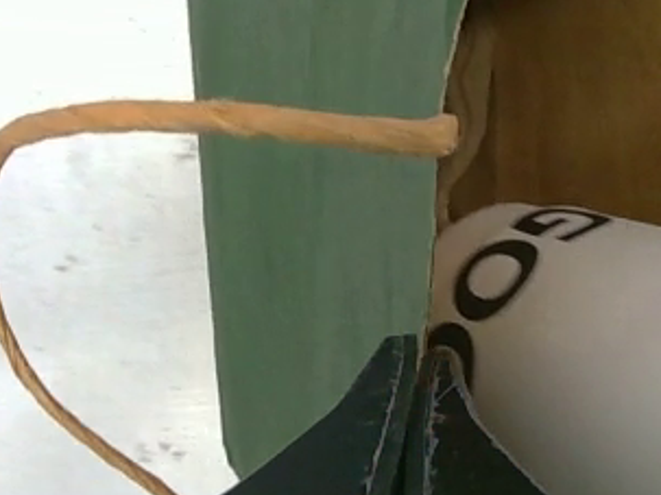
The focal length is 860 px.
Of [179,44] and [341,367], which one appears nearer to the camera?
[341,367]

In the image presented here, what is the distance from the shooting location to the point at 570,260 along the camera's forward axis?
17.1cm

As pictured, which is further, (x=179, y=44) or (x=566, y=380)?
(x=179, y=44)

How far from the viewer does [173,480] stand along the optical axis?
0.446 m

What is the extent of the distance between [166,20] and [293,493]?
368 mm

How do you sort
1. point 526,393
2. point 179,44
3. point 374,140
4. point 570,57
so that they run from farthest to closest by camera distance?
point 179,44, point 570,57, point 526,393, point 374,140

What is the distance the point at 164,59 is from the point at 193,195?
0.213 feet

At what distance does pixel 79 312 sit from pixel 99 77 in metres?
0.113

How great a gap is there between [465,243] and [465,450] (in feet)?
0.356

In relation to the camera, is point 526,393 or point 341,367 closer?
point 526,393

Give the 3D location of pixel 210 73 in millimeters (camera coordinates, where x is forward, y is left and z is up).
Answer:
(245, 32, 48)

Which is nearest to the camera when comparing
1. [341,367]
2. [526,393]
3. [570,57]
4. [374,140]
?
[374,140]

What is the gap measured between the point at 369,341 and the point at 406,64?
0.172 ft

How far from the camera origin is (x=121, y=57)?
1.377ft

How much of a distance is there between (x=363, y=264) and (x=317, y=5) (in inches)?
2.28

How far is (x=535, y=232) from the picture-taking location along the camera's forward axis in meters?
0.190

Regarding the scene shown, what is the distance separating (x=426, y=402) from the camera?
112 mm

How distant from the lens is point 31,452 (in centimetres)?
44.1

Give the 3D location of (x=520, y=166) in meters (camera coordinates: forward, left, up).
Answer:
(0.327, -0.074, 0.031)

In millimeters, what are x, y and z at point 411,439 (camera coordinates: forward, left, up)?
(99, -9, -22)

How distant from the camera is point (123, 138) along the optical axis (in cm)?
42.4

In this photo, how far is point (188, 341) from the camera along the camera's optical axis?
43.8 centimetres

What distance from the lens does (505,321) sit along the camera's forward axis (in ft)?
0.549
